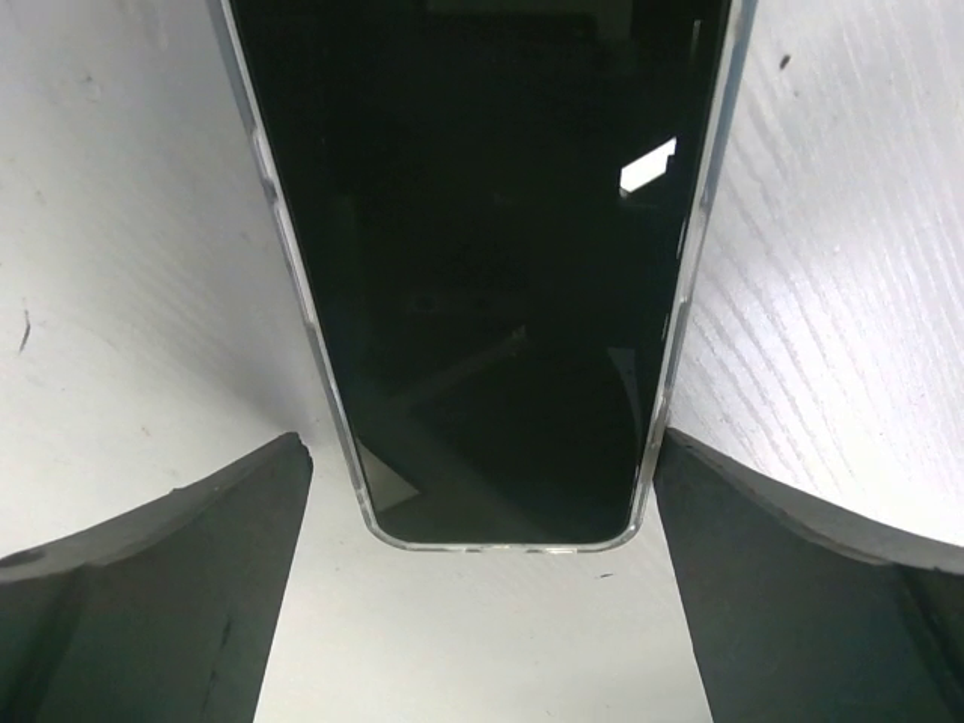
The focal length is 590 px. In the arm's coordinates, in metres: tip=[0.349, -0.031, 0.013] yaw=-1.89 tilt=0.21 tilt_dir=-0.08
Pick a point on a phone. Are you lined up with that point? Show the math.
Phone: pixel (490, 172)
Spot straight below the gripper: (478, 438)
Error right in the image ≈ 0.003 m
Error up in the image ≈ 0.073 m
Image right, in the arm's axes = (cos(yaw), sin(yaw)) = (cos(-1.89), sin(-1.89)) = (-0.314, -0.949)
Image up, in the arm's axes = (-sin(yaw), cos(yaw)) = (0.949, -0.314)
Move = error right × image right + error up × image up = 0.003 × (-0.314, -0.949) + 0.073 × (0.949, -0.314) = (0.068, -0.026) m
Target = tip + move = (0.349, -0.031) + (0.068, -0.026) = (0.417, -0.057) m
Length of the move = √(0.068² + (-0.026)²) = 0.073 m
Lined up (within 0.02 m)? 0.073 ≥ 0.02, so no
